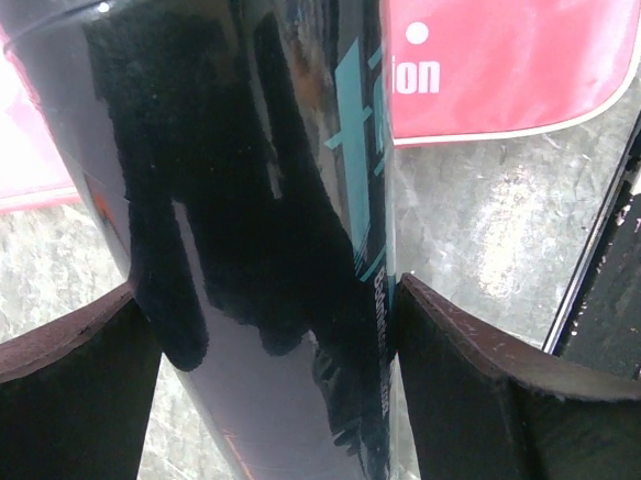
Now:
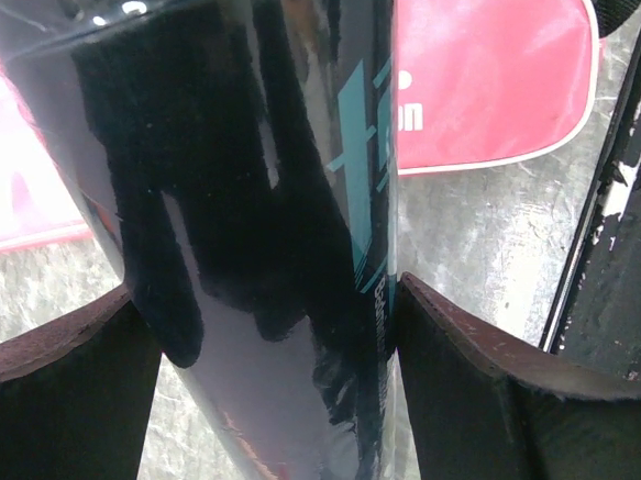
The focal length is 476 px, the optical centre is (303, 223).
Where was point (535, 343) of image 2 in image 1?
[546, 329]
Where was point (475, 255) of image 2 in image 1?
[487, 233]
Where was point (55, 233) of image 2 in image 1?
[19, 200]
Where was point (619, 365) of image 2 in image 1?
[633, 353]
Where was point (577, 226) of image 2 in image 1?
[602, 205]
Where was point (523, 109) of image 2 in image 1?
[556, 71]
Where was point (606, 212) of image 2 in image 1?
[635, 190]
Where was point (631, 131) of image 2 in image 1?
out of view
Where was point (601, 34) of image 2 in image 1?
out of view
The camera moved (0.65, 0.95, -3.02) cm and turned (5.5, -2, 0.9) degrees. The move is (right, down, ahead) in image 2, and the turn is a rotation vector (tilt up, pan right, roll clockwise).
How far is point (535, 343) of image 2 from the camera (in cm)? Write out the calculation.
In image 1: (546, 329)
Lens distortion: small
With the camera's turn undone = (546, 329) rotated by (-5.5, 2, -0.9) degrees = (576, 377)
Disparity in x = 576 − 535 = 41 px
Pixels from centre = 576 − 303 = 273 px
Depth = (focal length × move right − pixels from centre × move ahead) / disparity = (476 × 0.65 − 273 × (-3.02)) / 41 = (309.4 − (-824.46)) / 41 = 1133.86 / 41 = 27.7 cm
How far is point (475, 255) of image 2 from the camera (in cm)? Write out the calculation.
In image 1: (487, 233)
Lens distortion: small
With the camera's turn undone = (487, 233) rotated by (-5.5, 2, -0.9) degrees = (508, 276)
Disparity in x = 508 − 475 = 33 px
Pixels from centre = 508 − 303 = 205 px
Depth = (focal length × move right − pixels from centre × move ahead) / disparity = (476 × 0.65 − 205 × (-3.02)) / 33 = (309.4 − (-619.1)) / 33 = 928.5 / 33 = 28.1 cm
